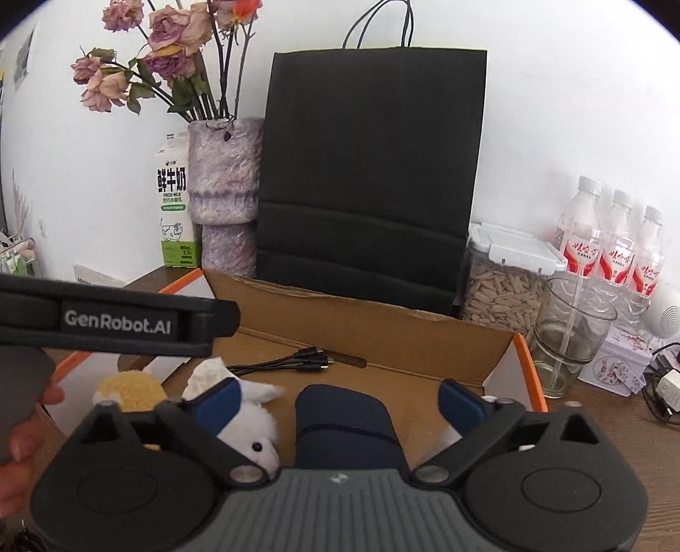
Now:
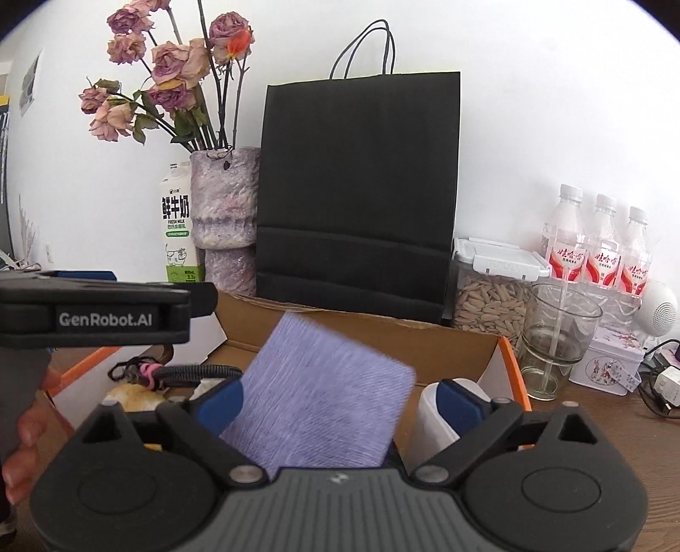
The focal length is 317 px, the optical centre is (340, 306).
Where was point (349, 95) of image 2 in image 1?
[363, 67]
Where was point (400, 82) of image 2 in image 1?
[420, 56]
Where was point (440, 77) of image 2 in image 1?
[464, 55]
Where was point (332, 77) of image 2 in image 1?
[345, 46]
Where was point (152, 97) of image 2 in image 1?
[148, 64]
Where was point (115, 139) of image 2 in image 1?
[108, 109]
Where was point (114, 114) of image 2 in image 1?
[107, 83]
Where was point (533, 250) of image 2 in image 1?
[547, 240]
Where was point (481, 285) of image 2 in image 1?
[494, 275]
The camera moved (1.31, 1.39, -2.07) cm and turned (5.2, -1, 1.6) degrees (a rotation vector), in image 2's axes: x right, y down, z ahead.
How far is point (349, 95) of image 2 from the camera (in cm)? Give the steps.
Same point in image 1: (363, 67)
Lens distortion: too large to triangulate
Estimated depth ≈ 31.2 cm
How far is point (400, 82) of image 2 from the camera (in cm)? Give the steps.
Same point in image 1: (420, 56)
Lens distortion: too large to triangulate
Estimated depth ≈ 28.0 cm
